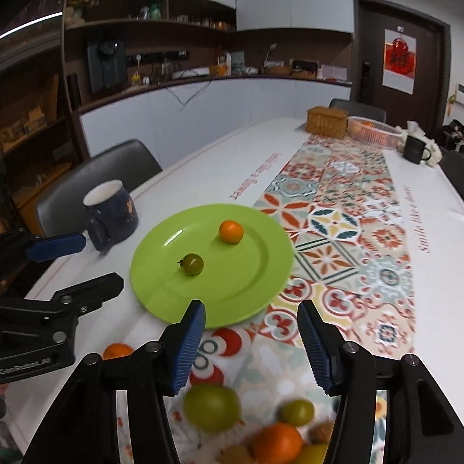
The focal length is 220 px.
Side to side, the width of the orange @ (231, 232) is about 3.4 centimeters.
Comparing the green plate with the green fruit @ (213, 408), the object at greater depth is the green plate.
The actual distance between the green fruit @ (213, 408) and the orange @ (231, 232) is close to 22.2 centimeters.
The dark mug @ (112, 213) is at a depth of 29.7 centimeters.
